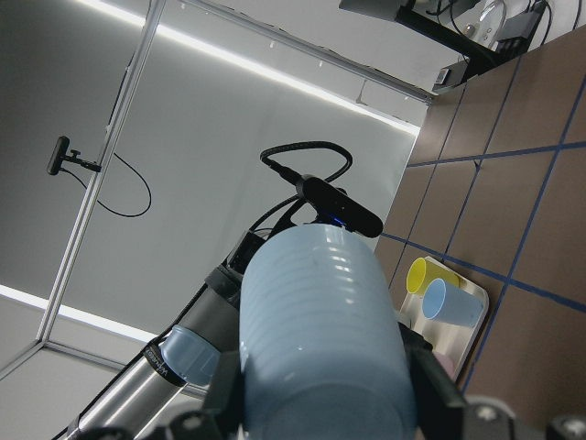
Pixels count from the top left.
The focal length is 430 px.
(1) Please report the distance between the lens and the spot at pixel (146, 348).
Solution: Close to 51.7cm.
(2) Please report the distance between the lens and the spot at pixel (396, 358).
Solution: Close to 13.7cm.
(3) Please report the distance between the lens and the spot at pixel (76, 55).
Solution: Close to 213.5cm.
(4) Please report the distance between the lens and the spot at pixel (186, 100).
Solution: Close to 215.3cm.
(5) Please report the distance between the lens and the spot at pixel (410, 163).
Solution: Close to 139.8cm.
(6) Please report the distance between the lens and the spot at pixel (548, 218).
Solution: Close to 67.6cm.
